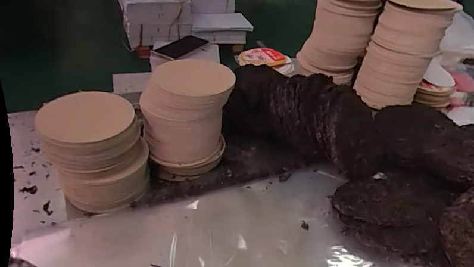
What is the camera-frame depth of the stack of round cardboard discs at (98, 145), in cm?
63.0
